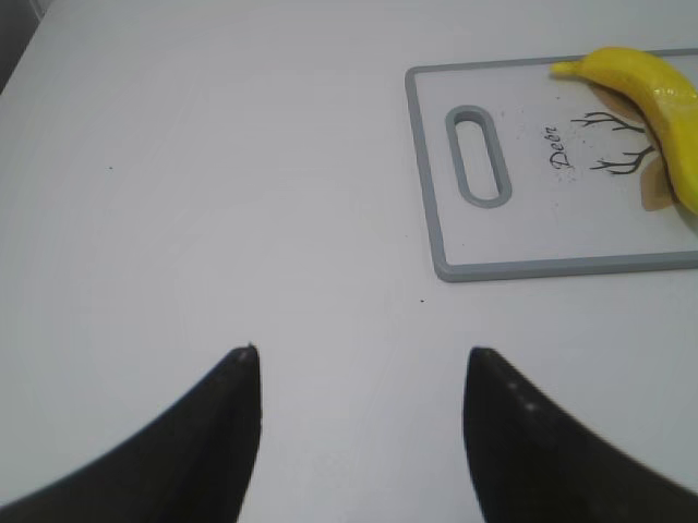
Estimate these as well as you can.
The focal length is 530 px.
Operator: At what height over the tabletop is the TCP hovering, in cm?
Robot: 21.5 cm
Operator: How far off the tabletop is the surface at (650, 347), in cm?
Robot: 0.0 cm
